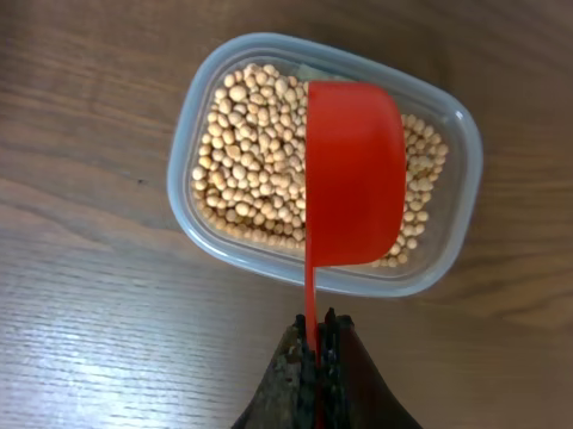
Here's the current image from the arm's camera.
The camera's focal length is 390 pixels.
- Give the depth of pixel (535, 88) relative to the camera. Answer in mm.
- 289 millimetres.
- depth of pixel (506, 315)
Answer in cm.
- 30.1 centimetres.
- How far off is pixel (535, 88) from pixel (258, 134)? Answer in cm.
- 23.1 centimetres.
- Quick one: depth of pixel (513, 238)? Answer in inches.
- 11.7 inches.
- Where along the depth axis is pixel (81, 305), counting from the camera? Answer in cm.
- 25.5 centimetres.
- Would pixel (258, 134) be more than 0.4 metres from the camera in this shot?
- No.
